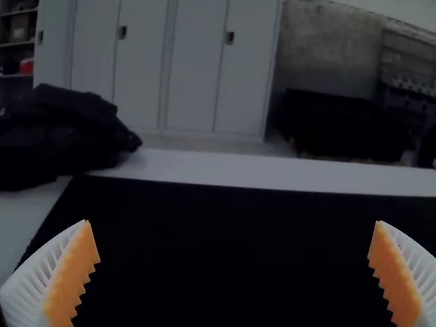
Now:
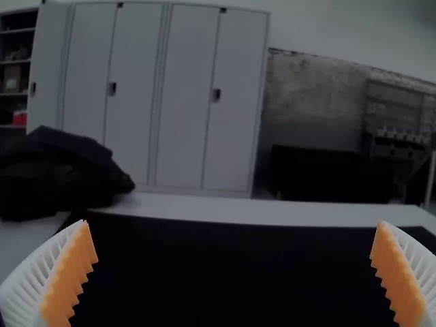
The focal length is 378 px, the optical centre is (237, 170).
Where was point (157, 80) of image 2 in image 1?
[168, 23]
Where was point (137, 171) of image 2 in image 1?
[148, 114]
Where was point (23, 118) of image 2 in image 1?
[30, 67]
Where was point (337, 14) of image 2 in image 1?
out of view
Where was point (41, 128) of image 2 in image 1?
[41, 86]
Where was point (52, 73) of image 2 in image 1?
[60, 21]
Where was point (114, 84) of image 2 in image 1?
[124, 27]
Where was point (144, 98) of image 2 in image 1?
[155, 41]
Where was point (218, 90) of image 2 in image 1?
[231, 33]
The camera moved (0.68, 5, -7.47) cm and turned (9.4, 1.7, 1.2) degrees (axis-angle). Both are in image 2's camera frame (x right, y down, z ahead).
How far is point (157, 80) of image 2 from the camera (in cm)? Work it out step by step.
In image 1: (168, 23)
Lens distortion: too large to triangulate
Depth ≈ 336.4 cm
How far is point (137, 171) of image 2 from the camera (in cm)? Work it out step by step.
In image 1: (148, 114)
Lens distortion: small
Without the rotation = (148, 114) rotated by (-9.4, -1.7, -1.2) degrees = (137, 178)
Disparity in y = 178 - 171 = 7 px, too small to triangulate
Depth ≈ 356.6 cm
